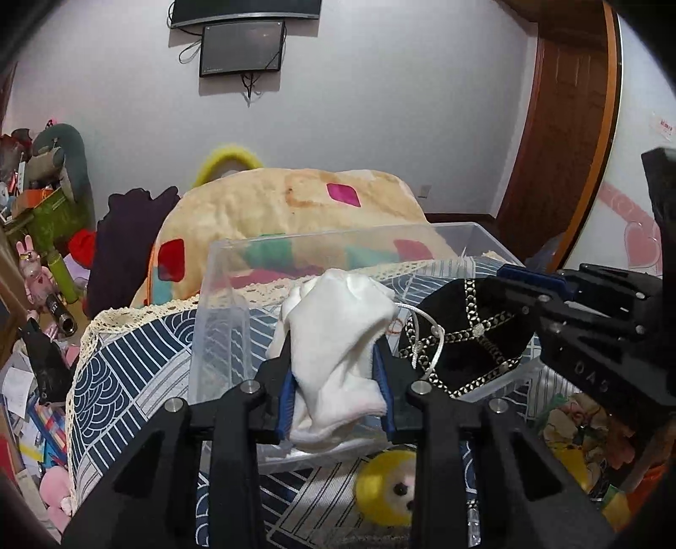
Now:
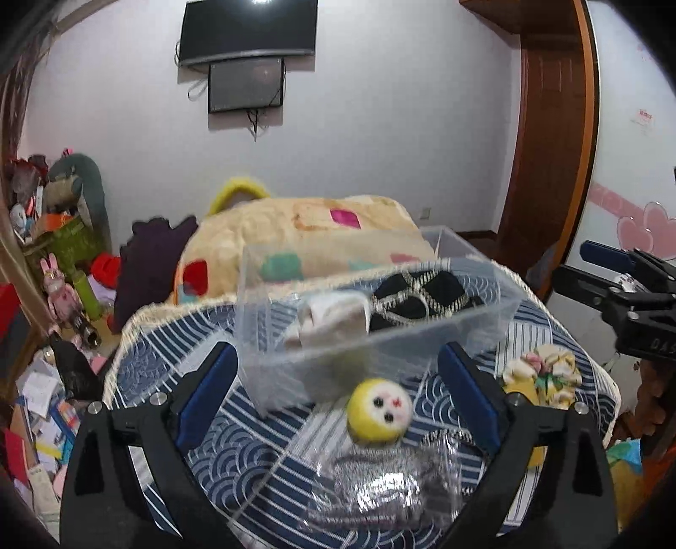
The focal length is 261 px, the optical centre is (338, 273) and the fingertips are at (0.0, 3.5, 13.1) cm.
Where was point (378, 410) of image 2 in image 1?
[400, 499]
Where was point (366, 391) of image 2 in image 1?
[385, 475]
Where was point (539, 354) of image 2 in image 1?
[582, 405]
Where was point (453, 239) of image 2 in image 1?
[484, 237]
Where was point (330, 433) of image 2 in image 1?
[330, 507]
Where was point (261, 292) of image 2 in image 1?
[236, 295]
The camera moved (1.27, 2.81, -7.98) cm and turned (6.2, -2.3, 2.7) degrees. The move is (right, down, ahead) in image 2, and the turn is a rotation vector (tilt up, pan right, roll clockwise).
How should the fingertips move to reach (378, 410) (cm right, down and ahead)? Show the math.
Same point in image 1: (400, 499)
Lens distortion: too large to triangulate
Estimated depth: about 15.6 cm
Right of the camera: about 2.7 cm
Down from the camera: about 9.2 cm
Offset = (right, down, depth) - fingertips = (2.7, 9.2, 15.6) - (0.0, 3.5, 13.1) = (2.7, 5.7, 2.5) cm
Would closing now pinch that exact spot? no
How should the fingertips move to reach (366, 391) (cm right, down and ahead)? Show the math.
Same point in image 1: (385, 475)
Lens distortion: too large to triangulate
Estimated depth: about 16.8 cm
Right of the camera: about 2.0 cm
Down from the camera: about 8.2 cm
Offset = (right, down, depth) - fingertips = (2.0, 8.2, 16.8) - (0.0, 3.5, 13.1) = (2.0, 4.7, 3.7) cm
Would closing now pinch that exact spot? no
